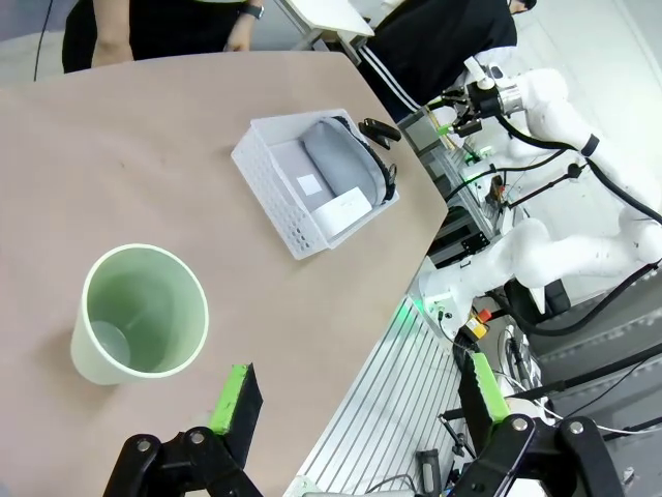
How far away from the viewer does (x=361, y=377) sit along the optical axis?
0.763m

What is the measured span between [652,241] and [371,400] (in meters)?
0.721

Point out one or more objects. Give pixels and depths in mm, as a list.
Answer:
- cup [140,311]: 300 mm

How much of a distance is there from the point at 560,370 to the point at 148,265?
3542 mm

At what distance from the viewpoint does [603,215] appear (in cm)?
258.3

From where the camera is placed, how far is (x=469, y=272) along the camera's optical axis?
0.960 metres

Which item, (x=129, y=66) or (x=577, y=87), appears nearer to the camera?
(x=129, y=66)

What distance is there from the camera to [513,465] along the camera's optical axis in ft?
0.250

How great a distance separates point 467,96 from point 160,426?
84.5 cm

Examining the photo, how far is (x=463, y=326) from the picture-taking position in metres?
1.086

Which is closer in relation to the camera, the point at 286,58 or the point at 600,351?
the point at 286,58

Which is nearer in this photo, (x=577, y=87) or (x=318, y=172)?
(x=318, y=172)

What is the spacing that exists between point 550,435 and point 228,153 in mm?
542

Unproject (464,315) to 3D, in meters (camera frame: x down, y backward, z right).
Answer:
(0.175, -1.024, 0.383)

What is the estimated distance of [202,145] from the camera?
51.0 centimetres

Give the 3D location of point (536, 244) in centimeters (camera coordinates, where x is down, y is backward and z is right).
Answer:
(-2.2, -80.3, 48.7)

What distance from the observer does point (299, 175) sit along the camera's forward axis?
647mm

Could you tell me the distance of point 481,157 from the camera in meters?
2.013
